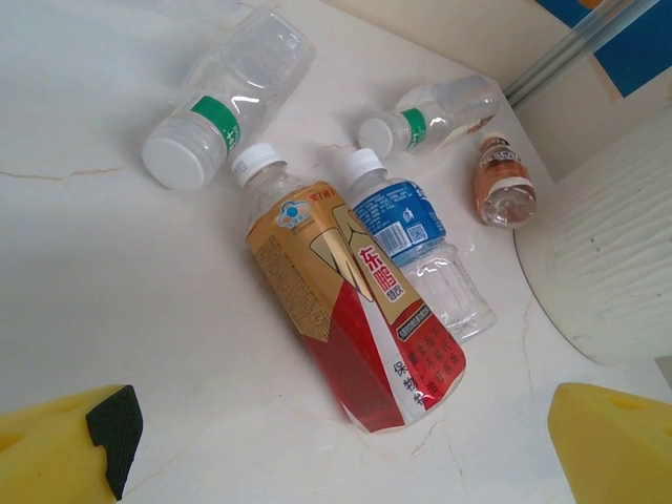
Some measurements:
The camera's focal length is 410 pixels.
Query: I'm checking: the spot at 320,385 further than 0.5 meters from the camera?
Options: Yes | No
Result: No
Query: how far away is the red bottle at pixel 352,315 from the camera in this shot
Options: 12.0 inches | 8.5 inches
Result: 8.5 inches
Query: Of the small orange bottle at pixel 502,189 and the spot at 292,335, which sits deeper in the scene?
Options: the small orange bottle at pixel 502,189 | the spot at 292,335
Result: the small orange bottle at pixel 502,189
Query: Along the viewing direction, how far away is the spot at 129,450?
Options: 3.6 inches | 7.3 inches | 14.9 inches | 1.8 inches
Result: 3.6 inches
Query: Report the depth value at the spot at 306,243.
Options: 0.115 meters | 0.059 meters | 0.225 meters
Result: 0.225 meters
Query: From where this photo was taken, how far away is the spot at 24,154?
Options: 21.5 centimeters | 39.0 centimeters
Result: 21.5 centimeters
